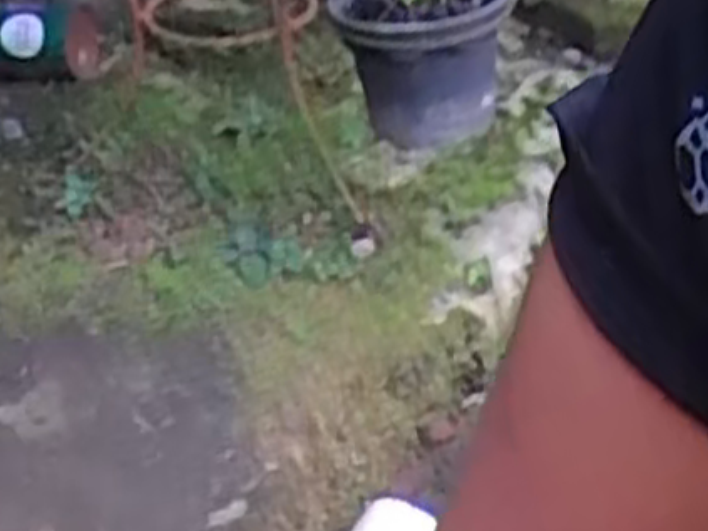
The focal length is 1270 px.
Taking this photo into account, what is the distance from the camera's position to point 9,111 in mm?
1646

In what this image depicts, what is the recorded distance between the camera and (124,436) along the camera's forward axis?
1.197m

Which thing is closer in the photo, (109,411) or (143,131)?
(109,411)

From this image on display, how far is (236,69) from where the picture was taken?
1.577 m

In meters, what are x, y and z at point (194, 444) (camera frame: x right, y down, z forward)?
(-0.152, 0.171, 1.224)

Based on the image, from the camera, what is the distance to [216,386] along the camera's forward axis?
124.6 centimetres

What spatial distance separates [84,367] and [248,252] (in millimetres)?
227

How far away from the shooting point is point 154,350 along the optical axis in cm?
128.6

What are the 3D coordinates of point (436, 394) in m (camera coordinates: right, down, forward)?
(0.082, 0.128, 1.265)

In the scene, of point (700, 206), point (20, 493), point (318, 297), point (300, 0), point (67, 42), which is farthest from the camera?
point (67, 42)

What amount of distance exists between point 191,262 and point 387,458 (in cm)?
32.9

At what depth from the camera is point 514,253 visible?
4.612ft

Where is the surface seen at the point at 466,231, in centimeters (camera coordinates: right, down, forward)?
(12.6, -3.8, 142.1)

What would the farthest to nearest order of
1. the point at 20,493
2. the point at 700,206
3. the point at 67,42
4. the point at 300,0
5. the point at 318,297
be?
the point at 67,42
the point at 300,0
the point at 318,297
the point at 20,493
the point at 700,206

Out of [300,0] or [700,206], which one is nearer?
[700,206]

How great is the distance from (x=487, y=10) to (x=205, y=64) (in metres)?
0.596

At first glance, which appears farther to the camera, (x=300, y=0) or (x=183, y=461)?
(x=300, y=0)

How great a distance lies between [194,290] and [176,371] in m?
0.117

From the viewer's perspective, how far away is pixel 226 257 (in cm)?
137.5

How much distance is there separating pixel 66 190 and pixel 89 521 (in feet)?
1.529

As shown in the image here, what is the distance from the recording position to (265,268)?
1.378 meters

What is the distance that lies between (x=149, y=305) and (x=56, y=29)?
629mm

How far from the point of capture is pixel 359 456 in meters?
1.210
